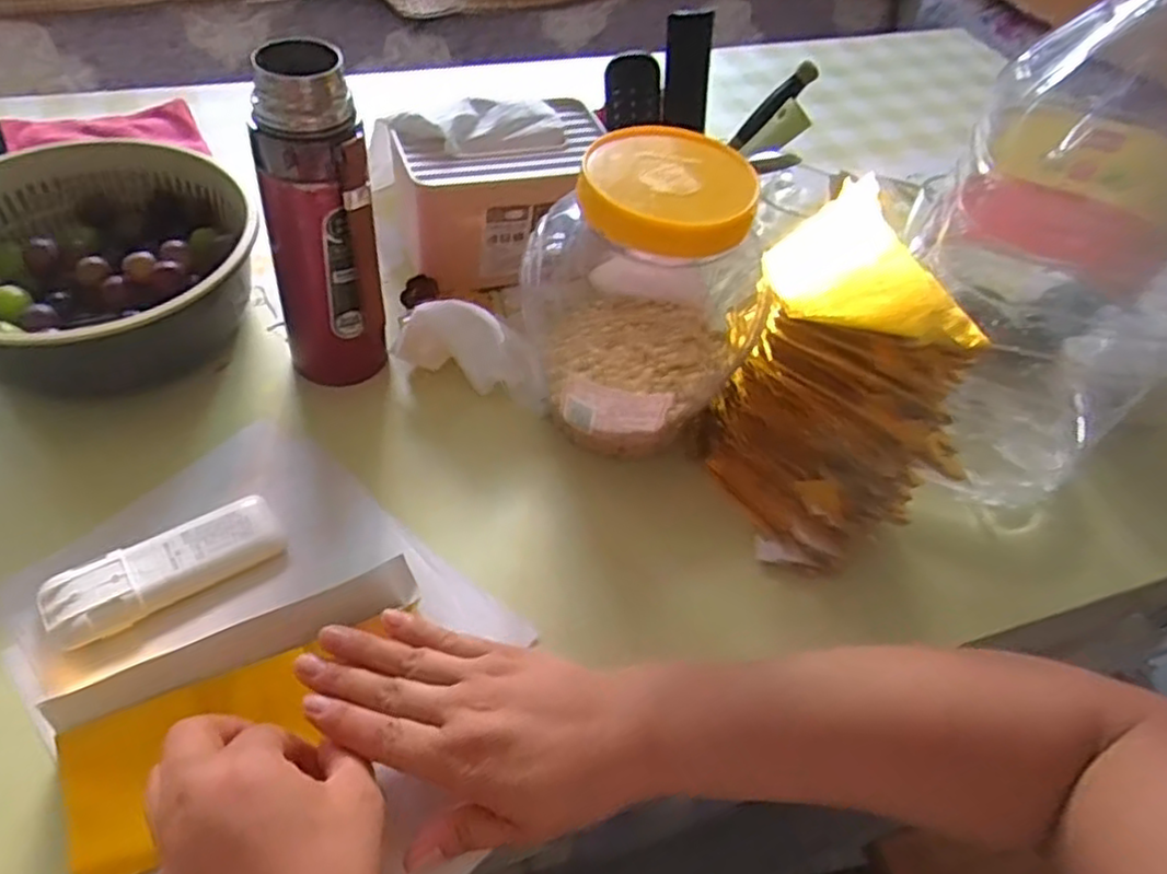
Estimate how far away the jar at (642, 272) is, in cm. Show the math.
Endpoints: (640, 126), (640, 455)
Physical size ≈ 20.5 cm
Size in pixels = 455 − 126 = 329 px
Focal length ≈ 770 px
Depth = focal length × physical size ÷ size in pixels = 770 × 20.5 ÷ 329 = 48.0 cm
